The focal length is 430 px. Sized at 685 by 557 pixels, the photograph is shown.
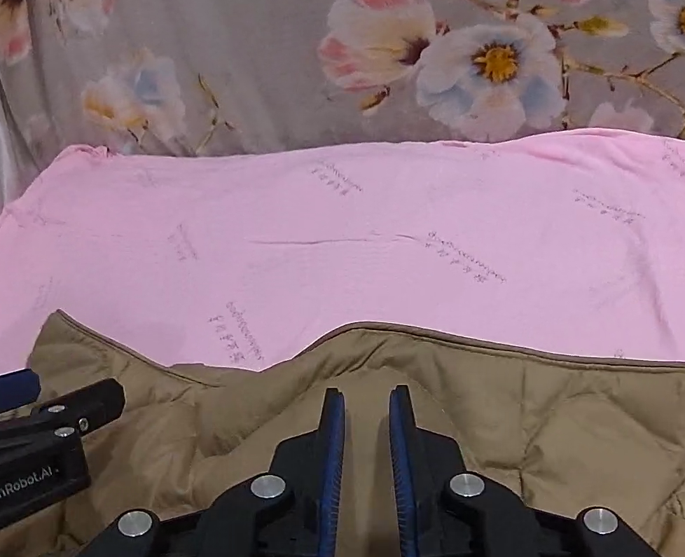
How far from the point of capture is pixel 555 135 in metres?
0.56

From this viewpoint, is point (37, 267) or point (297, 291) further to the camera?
point (37, 267)

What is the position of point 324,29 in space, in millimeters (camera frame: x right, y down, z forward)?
(-30, -355, 546)

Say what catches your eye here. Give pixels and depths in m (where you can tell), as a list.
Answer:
- tan quilted jacket [577,456]
- pink sheet [472,260]: 0.402 m
- grey floral cloth [297,1]: 0.520 m

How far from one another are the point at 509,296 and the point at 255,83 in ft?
1.68

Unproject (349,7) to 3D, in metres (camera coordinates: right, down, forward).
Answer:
(0.004, -0.373, 0.513)

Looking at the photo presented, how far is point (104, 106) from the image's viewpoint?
2.366 ft

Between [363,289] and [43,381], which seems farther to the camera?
[363,289]

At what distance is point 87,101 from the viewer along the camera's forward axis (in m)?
0.72

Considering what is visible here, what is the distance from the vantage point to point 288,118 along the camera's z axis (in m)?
0.67

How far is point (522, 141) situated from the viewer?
576 millimetres

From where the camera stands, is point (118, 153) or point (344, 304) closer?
point (344, 304)

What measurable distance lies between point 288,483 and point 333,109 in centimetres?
64.2

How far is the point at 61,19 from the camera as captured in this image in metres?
0.59

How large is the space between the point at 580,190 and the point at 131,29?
0.74 metres

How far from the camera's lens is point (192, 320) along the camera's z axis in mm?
395

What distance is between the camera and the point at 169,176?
0.68 m

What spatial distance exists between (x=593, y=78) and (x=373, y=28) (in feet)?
1.04
